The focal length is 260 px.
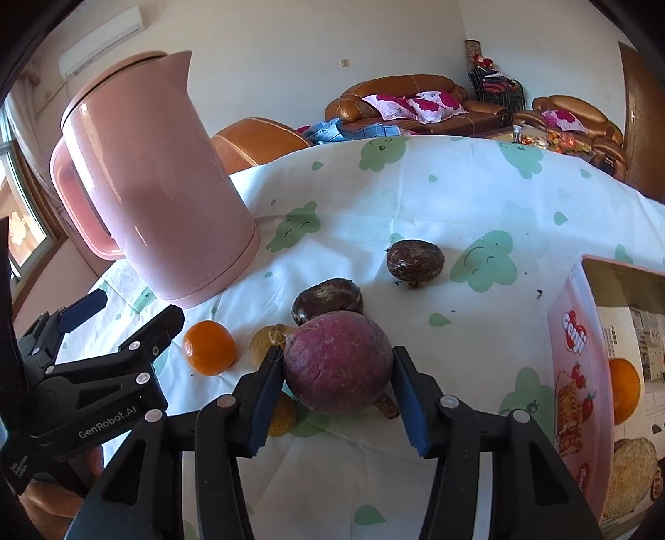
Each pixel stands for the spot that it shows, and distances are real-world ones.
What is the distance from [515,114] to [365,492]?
3549 millimetres

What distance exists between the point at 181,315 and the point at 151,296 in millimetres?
165

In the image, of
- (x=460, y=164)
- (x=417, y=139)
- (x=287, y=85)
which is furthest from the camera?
(x=287, y=85)

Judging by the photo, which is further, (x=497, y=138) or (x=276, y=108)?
(x=276, y=108)

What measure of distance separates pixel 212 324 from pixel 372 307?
10.6 centimetres

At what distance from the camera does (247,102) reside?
173.1 centimetres

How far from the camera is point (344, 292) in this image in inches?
5.80

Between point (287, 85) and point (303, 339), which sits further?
point (287, 85)

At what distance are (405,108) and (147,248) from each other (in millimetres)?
2346

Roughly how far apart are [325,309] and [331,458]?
0.082m

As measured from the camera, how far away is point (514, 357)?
0.115 metres

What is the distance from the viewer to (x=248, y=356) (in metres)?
0.160

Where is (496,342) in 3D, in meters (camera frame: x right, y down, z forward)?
(0.094, 0.033, 0.125)

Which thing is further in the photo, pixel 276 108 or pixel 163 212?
pixel 276 108

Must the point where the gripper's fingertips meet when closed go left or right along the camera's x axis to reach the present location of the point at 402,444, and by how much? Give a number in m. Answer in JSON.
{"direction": "right", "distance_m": 0.031}

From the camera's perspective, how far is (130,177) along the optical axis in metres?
0.134

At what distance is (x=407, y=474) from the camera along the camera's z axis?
0.300ft

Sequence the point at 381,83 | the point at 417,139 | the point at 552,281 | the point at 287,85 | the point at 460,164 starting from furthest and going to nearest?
the point at 381,83 → the point at 287,85 → the point at 417,139 → the point at 460,164 → the point at 552,281

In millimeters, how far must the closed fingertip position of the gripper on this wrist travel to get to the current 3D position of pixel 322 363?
37

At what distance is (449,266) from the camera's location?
173 millimetres

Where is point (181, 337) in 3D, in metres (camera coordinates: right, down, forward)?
(-0.132, 0.044, 0.186)

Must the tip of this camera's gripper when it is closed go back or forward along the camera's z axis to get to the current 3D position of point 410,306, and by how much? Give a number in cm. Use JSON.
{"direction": "forward", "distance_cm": 3.0}

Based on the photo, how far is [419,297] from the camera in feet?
0.535

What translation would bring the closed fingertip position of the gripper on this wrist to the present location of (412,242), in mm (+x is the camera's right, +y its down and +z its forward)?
(52, -67, 39)

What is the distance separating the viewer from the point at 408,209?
205 millimetres

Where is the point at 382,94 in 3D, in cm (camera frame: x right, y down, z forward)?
(43.4, -178.2, 185.3)

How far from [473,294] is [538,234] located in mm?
88
